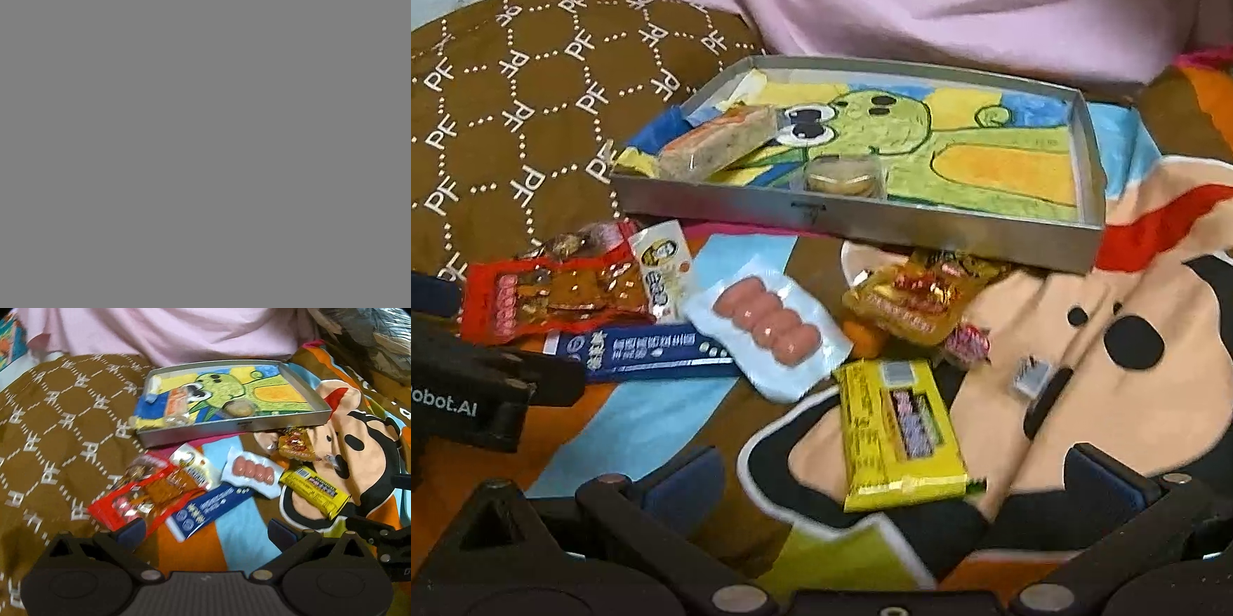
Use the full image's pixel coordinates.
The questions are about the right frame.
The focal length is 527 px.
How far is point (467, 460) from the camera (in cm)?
18.3
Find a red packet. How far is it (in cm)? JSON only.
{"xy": [553, 294], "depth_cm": 28.0}
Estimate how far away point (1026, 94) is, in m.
0.471
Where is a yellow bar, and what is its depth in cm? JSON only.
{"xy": [900, 436], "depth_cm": 23.7}
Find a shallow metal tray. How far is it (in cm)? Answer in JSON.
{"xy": [1089, 168], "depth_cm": 36.7}
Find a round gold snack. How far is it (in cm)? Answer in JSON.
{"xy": [844, 179], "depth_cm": 33.6}
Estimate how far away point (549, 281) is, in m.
0.284
